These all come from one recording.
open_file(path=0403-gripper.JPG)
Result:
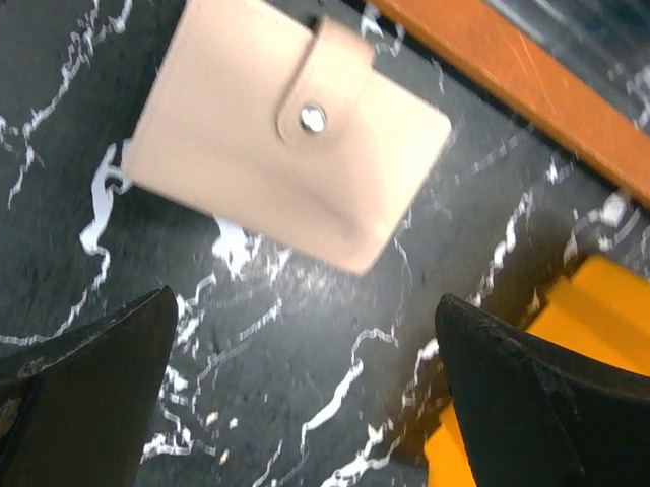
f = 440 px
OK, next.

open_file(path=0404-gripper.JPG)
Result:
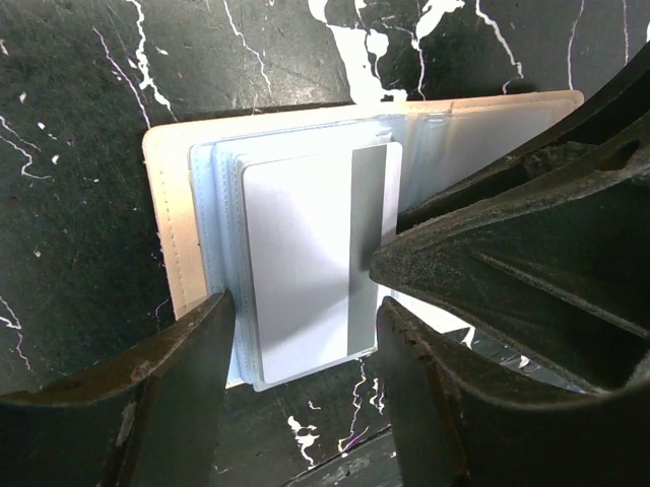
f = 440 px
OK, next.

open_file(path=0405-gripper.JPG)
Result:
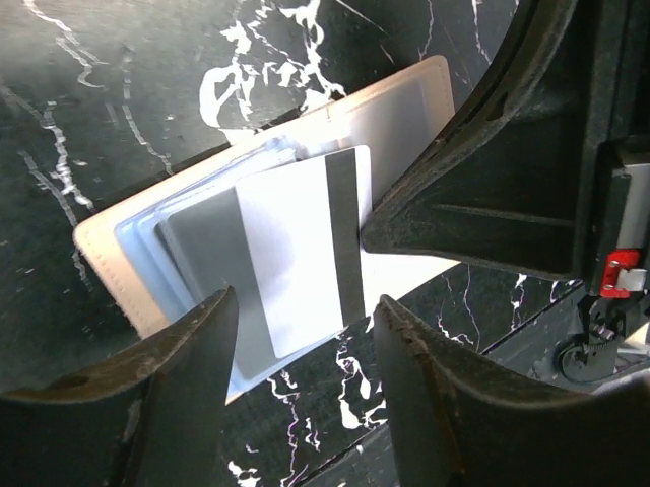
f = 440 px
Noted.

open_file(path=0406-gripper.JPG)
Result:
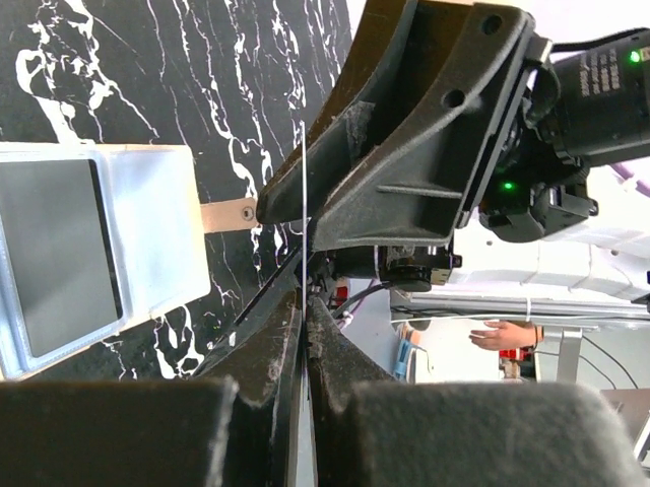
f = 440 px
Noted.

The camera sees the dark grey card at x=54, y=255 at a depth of 19.7 cm.
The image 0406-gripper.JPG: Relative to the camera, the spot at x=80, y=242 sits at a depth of 21.0 cm.
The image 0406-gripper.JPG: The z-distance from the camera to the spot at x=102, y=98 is 23.6 cm.
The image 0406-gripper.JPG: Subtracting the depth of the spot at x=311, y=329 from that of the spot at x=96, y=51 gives 12.6 cm.
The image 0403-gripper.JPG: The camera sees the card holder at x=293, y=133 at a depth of 15.7 cm.
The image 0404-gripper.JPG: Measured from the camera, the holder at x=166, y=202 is 13.0 cm away.
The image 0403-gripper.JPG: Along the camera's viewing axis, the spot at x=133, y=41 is 15.2 cm out.
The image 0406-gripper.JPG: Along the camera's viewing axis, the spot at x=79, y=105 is 22.3 cm out.
